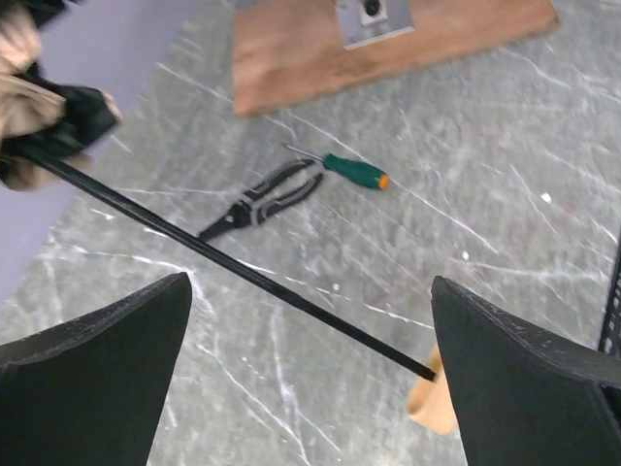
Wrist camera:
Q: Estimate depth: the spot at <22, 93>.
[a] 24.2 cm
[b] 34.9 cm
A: a
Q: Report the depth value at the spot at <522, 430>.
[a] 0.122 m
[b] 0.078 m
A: b
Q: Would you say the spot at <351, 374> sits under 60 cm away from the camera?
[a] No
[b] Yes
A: b
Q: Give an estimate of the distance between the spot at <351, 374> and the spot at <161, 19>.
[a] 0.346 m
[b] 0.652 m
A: b
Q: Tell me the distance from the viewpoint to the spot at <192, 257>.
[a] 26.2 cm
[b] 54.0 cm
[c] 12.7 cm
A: b
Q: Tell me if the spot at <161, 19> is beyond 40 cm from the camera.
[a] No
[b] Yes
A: b
